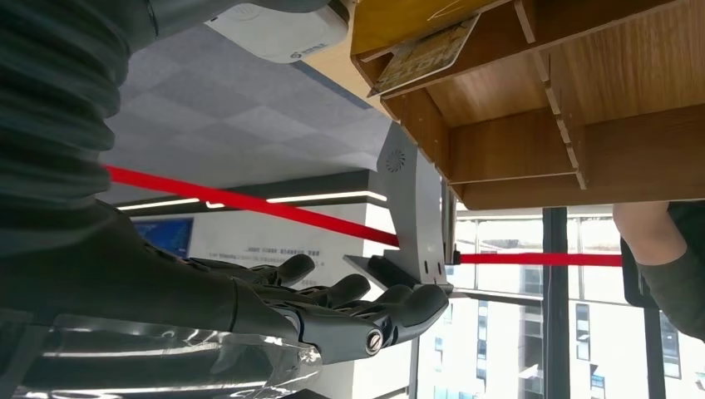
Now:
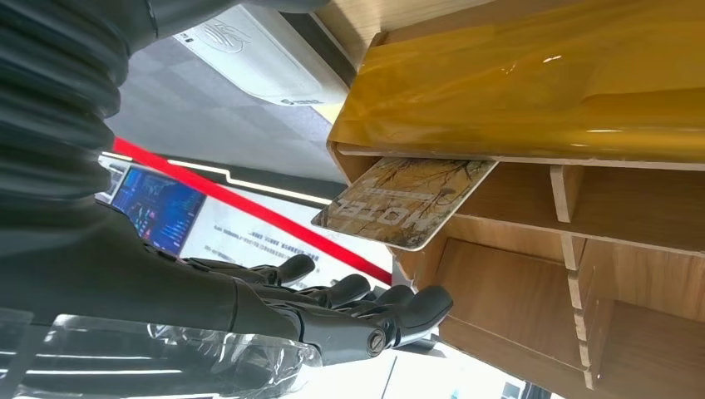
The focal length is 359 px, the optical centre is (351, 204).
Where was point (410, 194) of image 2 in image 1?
[429, 52]
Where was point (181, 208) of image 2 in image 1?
[170, 246]
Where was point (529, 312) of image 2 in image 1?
[527, 152]
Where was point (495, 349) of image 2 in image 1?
[510, 195]
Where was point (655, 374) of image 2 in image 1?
[623, 161]
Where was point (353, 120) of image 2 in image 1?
[366, 32]
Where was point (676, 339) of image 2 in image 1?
[631, 133]
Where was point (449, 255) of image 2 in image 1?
[455, 140]
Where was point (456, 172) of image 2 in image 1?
[455, 30]
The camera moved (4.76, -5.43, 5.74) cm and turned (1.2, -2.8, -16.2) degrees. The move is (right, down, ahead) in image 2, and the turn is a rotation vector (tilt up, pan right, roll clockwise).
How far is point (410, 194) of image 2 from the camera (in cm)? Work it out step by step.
Same point in image 1: (429, 52)
Lens distortion: small
Corrected for the turn = (429, 52) rotated by (-1.2, 2.8, 16.2) degrees = (485, 89)
Parallax in y = 89 - 194 = -105 px
Pixels from centre = 89 - 204 = -115 px
Depth = (focal length * move down - pixels from centre * move ahead) / parallax = (359 * (-5.43) - (-115) * 5.74) / (-105) = (-1949.37 - (-660.1)) / (-105) = -1289.27 / (-105) = 12.3 cm
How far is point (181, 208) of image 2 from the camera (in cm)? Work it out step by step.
Same point in image 1: (170, 246)
Lens distortion: small
Corrected for the turn = (170, 246) rotated by (-1.2, 2.8, 16.2) degrees = (186, 204)
Parallax in x = 186 - 181 = 5 px, too small to triangulate
Depth ≈ 535.5 cm
